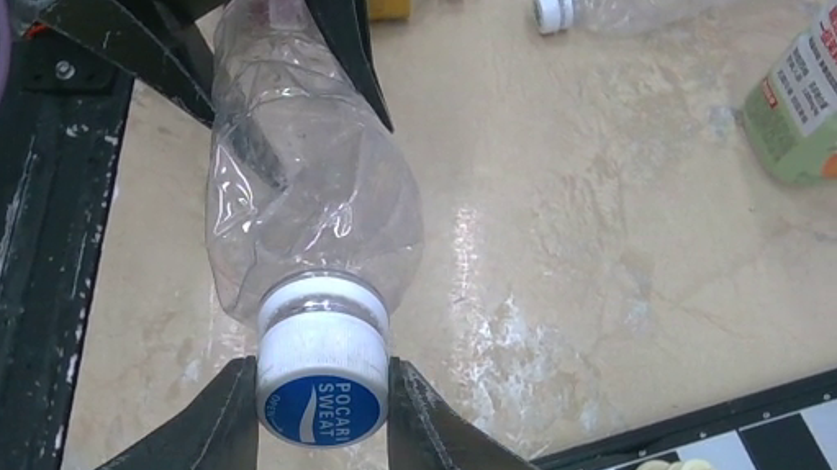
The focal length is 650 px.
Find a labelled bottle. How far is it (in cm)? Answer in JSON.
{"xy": [312, 210], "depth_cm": 16.0}
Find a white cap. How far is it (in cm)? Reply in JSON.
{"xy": [552, 2], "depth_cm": 44.6}
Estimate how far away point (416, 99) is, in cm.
45.9
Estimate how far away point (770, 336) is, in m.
0.381
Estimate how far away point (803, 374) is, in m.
0.372
